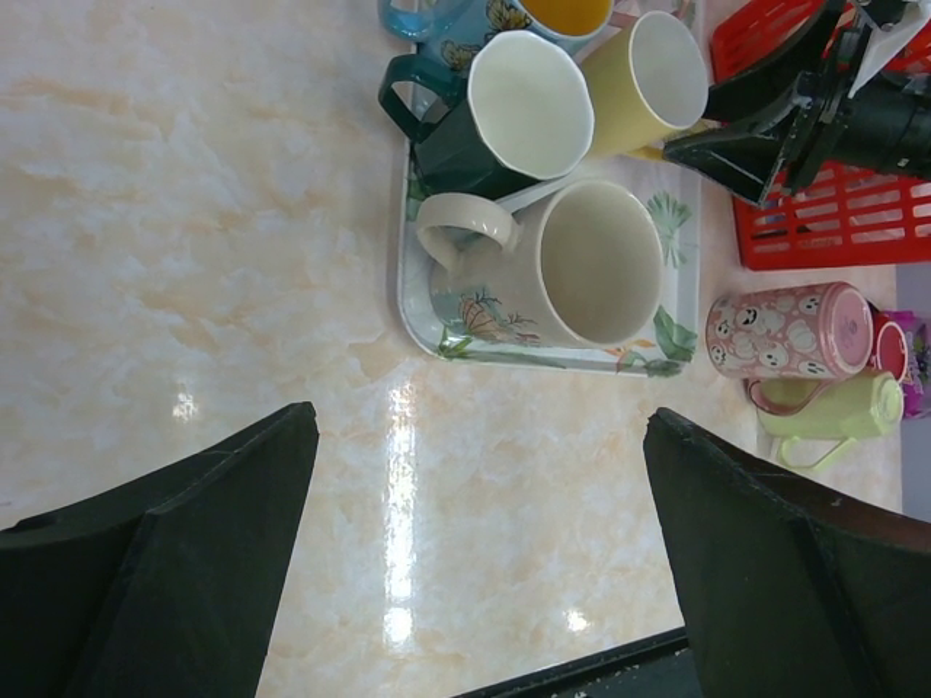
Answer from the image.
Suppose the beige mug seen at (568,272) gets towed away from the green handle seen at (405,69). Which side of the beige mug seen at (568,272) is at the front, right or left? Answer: Right.
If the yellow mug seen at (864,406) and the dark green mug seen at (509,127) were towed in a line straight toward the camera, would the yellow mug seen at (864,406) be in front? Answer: No.
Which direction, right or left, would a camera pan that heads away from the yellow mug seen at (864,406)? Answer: Left.
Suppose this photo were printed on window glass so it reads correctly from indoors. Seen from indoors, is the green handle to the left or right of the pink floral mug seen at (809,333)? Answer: Left.
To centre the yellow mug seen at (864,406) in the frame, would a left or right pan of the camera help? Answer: Right.
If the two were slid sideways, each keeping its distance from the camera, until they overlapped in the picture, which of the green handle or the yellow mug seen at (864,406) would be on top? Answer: The green handle.
